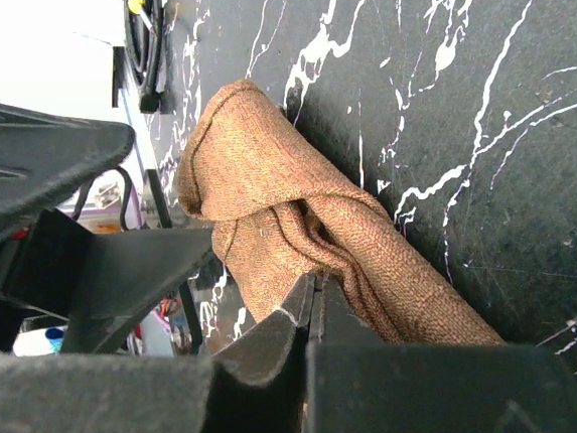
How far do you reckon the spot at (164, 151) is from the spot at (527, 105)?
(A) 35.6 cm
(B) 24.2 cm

A

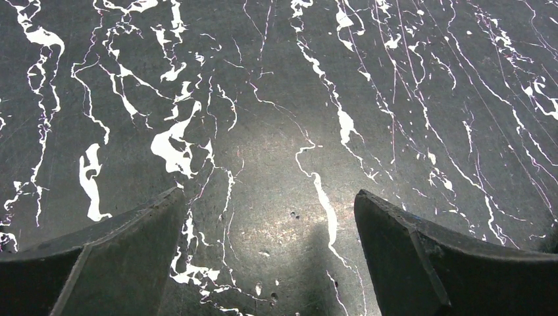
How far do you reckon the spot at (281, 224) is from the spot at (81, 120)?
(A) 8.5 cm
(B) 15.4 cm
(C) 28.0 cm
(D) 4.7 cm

B

